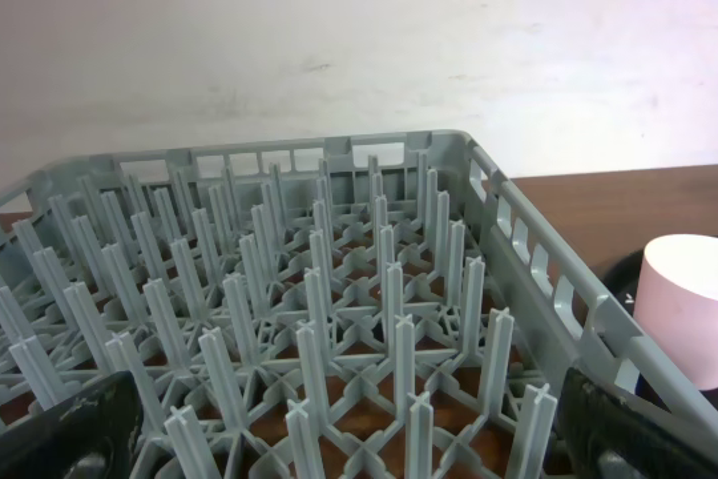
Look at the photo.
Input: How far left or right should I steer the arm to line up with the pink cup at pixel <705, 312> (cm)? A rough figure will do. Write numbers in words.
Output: twenty centimetres to the right
